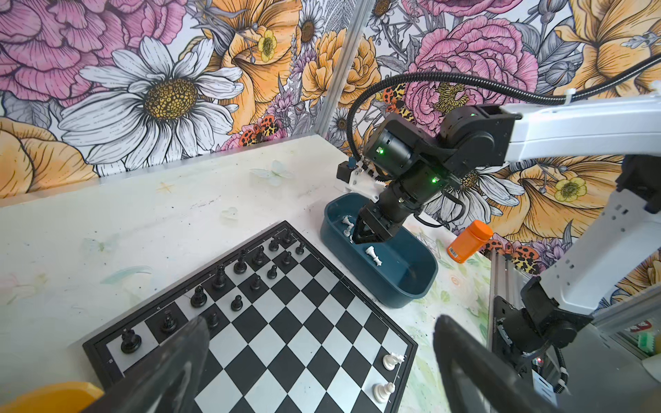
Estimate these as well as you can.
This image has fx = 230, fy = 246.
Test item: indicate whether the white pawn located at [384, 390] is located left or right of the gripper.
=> Aligning the TCP with the white pawn located at [384, 390] requires a shift to the right.
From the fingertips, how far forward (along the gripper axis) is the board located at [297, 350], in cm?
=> The forward offset of the board located at [297, 350] from the gripper's fingertips along the approach axis is 13.7 centimetres.
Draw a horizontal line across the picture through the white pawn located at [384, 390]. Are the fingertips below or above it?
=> The fingertips appear above the white pawn located at [384, 390] in the picture.
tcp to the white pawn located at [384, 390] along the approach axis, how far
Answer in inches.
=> To be level with the white pawn located at [384, 390], the gripper must still advance 4.3 inches.
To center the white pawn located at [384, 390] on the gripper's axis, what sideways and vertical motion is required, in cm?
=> The sideways and vertical offset from the gripper's axis to the white pawn located at [384, 390] is 8.6 centimetres right and 26.8 centimetres down.
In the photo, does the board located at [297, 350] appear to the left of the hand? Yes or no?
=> yes
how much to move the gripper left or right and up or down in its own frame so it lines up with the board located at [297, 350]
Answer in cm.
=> Aligning the claw with the board located at [297, 350] in the end effector's frame takes 3.2 centimetres left and 23.0 centimetres down.
